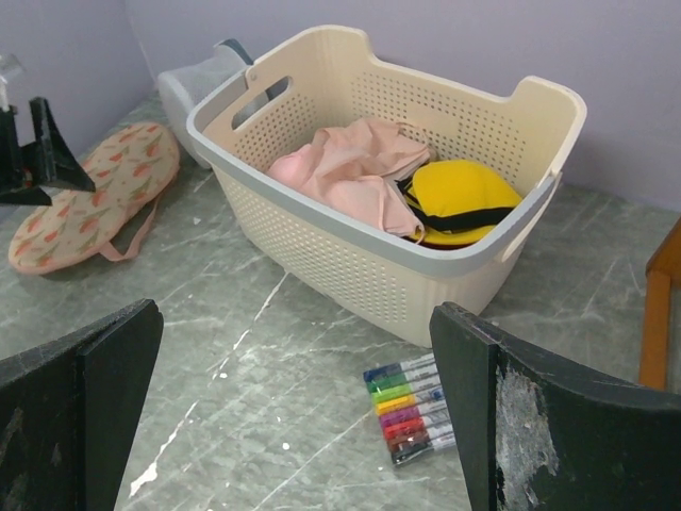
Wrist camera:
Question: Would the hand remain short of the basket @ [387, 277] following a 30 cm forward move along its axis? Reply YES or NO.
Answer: NO

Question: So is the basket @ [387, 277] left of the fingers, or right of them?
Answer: right

